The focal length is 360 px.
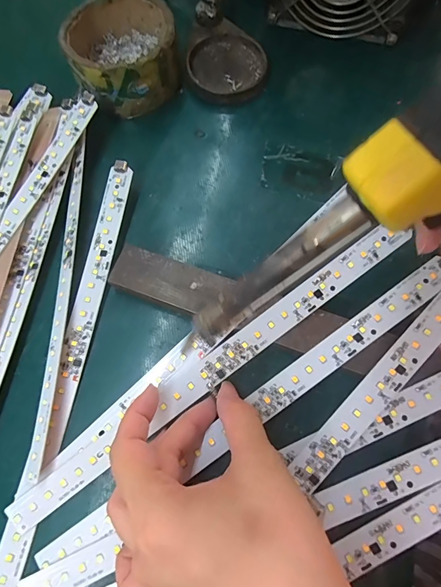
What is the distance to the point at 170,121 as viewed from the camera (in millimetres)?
293

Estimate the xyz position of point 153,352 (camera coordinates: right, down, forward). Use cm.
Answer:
(-4.4, 3.9, 23.1)

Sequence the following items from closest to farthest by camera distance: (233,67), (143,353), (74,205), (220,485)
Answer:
(220,485) < (143,353) < (74,205) < (233,67)

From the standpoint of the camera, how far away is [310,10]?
293 mm

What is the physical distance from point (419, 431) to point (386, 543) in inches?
2.35

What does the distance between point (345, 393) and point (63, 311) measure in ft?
0.611

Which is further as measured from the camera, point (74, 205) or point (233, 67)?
point (233, 67)

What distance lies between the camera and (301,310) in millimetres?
216

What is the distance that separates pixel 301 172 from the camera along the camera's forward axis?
271 millimetres

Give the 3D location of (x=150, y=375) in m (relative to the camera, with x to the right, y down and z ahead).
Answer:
(-0.044, 0.051, 0.220)

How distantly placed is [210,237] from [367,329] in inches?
4.79

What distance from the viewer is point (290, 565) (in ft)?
0.432

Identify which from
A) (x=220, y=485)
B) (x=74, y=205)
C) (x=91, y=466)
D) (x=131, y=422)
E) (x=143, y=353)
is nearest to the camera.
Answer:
(x=220, y=485)

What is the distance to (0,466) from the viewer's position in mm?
211

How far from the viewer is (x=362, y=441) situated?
0.650 ft

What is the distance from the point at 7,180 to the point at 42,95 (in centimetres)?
8.6

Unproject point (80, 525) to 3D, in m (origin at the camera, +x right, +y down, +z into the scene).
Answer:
(-0.078, 0.130, 0.198)

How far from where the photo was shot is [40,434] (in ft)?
0.685

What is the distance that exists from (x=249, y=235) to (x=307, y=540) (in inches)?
7.18

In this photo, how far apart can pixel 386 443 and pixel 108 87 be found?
1.007ft

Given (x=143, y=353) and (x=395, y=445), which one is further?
(x=143, y=353)

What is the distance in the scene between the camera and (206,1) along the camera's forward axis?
286 mm

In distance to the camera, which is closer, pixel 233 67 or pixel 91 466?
pixel 91 466
